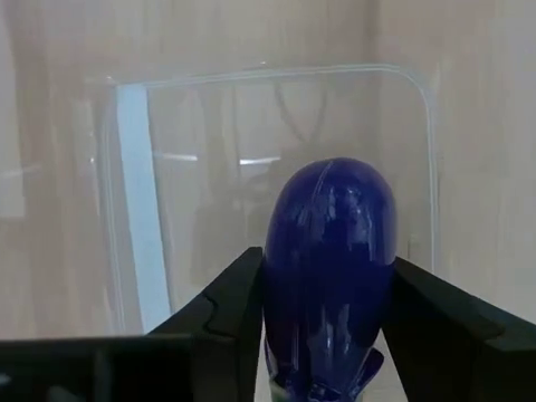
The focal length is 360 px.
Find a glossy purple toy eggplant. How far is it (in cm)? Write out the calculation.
Pixel: (331, 250)
Opposite edges: (264, 279), (392, 279)
Size in the image = 392 - 264 = 128 px
Actual size: about 3.1 cm
Depth = focal length * actual size / size in the image = 360 * 3.1 / 128 = 8.7 cm
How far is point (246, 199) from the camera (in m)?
0.133
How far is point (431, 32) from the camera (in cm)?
12.3
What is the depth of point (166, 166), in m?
0.135
